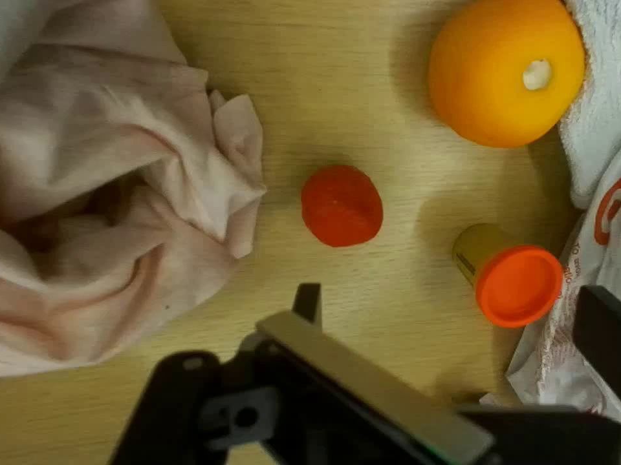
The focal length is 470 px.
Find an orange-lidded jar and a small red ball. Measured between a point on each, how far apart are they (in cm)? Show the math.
Orange-lidded jar: pixel (507, 276), depth ≈ 27.0 cm
Small red ball: pixel (341, 206), depth ≈ 23.7 cm
Difference across the image ≈ 10.1 cm
Depth difference = 27.0 − 23.7 = 3.3 cm
Straight-line distance = √(difference across the image² + depth difference²) = √(10.1² + 3.3²) = 10.6 cm
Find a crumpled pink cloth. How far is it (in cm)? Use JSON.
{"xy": [139, 238], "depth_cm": 20.7}
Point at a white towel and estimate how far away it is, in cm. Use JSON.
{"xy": [613, 76], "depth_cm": 24.5}
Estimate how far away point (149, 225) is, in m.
0.22
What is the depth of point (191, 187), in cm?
21.2
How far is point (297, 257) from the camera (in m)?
0.29
